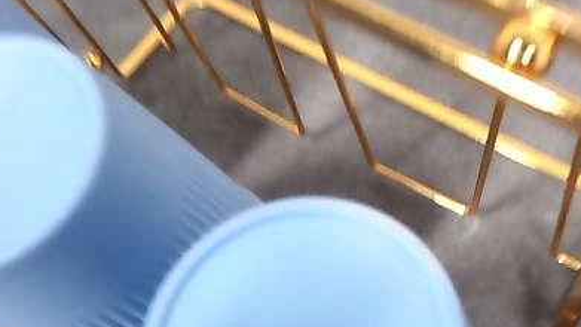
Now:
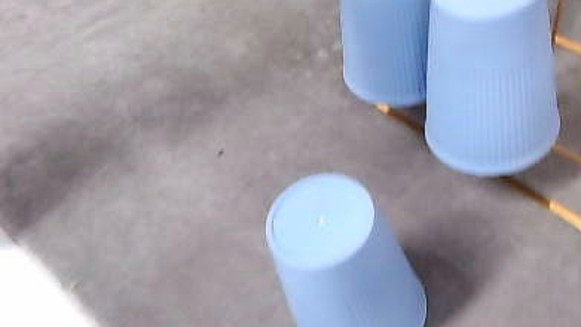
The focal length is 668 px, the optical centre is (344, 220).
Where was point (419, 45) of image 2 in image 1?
hidden
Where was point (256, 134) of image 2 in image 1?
out of view
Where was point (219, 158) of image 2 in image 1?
out of view
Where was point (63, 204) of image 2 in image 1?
out of view
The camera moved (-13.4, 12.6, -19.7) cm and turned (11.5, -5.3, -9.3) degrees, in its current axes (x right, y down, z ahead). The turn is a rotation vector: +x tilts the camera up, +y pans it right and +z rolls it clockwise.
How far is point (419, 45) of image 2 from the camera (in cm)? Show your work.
In image 1: hidden, so can't triangulate
Depth ≈ 41.9 cm
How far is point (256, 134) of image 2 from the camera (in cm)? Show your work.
In image 1: out of view, so can't triangulate
Depth ≈ 52.3 cm
